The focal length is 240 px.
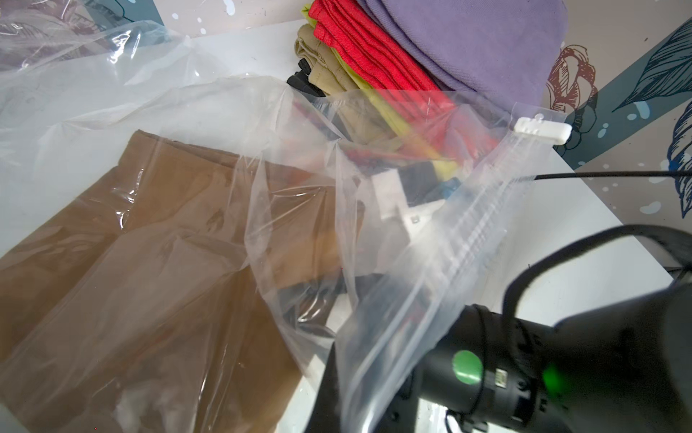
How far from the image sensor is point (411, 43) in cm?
24.3

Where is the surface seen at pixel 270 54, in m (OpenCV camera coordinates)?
(-0.131, -0.260, 0.429)

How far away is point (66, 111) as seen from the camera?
319mm

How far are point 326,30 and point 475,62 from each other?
0.16 meters

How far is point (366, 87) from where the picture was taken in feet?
0.97

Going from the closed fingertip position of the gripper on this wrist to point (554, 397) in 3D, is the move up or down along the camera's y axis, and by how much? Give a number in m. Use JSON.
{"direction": "down", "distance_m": 0.029}

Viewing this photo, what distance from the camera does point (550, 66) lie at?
30.3cm

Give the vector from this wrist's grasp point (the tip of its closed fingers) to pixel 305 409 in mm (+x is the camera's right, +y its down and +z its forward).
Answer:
(-38, 128, 139)

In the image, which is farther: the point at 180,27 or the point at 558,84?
the point at 558,84

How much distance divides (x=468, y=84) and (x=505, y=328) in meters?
0.21

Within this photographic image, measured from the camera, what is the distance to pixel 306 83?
0.35 m

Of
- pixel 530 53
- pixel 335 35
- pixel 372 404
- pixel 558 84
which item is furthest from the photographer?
pixel 558 84

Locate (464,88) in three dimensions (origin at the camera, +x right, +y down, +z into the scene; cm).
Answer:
(12.2, -11.8, 24.8)

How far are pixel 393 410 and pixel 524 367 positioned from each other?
0.07m

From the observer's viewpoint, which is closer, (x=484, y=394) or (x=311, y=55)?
(x=484, y=394)

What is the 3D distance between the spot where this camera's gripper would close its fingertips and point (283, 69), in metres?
0.44

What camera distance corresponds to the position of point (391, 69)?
25.8cm

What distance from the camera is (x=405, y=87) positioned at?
0.866ft

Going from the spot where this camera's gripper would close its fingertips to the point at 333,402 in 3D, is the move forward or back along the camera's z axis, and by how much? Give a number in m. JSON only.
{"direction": "back", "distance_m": 0.031}

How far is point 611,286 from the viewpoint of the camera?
1.166 ft

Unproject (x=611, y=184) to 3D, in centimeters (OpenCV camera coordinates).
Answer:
(49.6, -4.6, 44.9)

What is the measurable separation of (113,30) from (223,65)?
0.17m

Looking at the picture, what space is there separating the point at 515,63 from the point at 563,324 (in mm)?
276

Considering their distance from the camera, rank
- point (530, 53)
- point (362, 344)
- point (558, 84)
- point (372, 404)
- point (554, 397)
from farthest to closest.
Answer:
point (558, 84), point (530, 53), point (554, 397), point (362, 344), point (372, 404)

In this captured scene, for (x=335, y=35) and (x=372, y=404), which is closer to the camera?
(x=372, y=404)

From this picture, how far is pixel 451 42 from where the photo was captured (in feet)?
0.81

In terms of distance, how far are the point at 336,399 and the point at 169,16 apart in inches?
22.38
